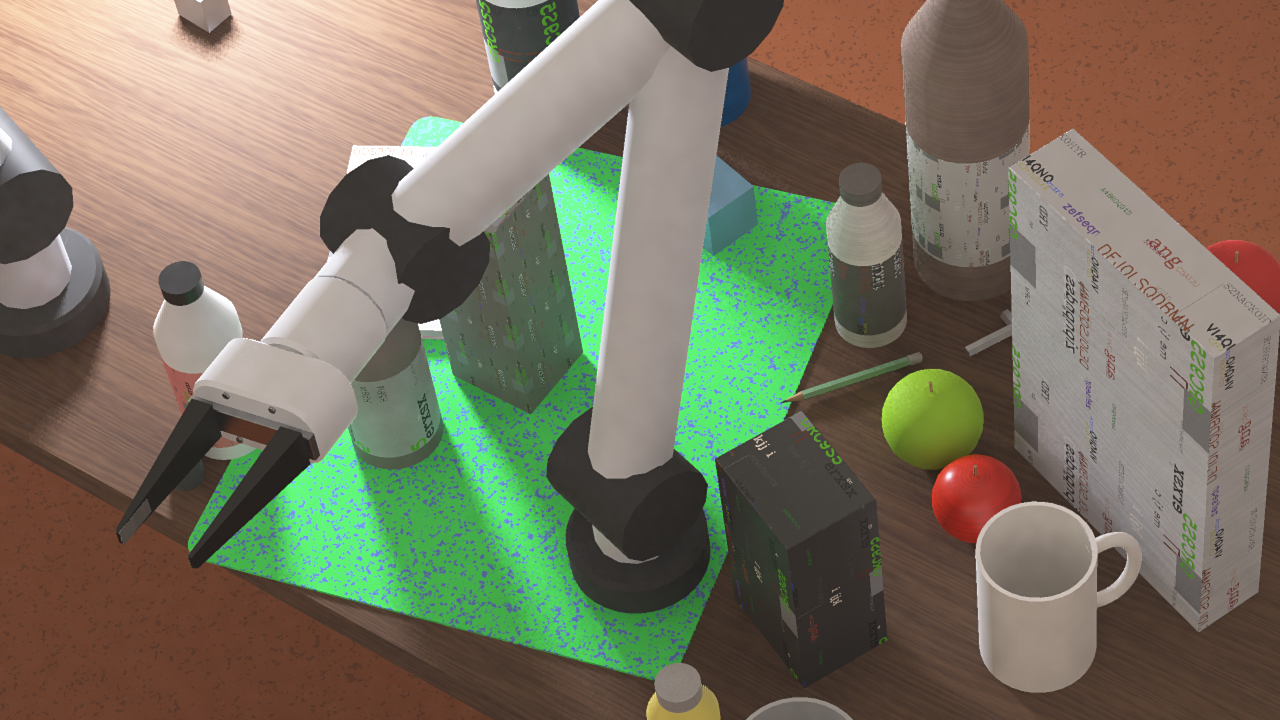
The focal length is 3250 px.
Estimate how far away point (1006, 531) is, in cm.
217.5
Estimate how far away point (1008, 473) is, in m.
2.255
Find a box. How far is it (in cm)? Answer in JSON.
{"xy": [1140, 376], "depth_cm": 208.0}
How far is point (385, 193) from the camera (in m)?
2.067
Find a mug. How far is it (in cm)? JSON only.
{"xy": [1041, 568], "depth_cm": 221.7}
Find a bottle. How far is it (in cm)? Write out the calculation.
Position in the image: (866, 260)
Opposite edges: (829, 258), (902, 252)
Size in the image = √((902 - 829)² + (258 - 252)²) = 73 px
Actual size ≈ 5.2 cm
Depth = focal length × actual size / size in the image = 3250 × 5.2 / 73 = 231.5 cm
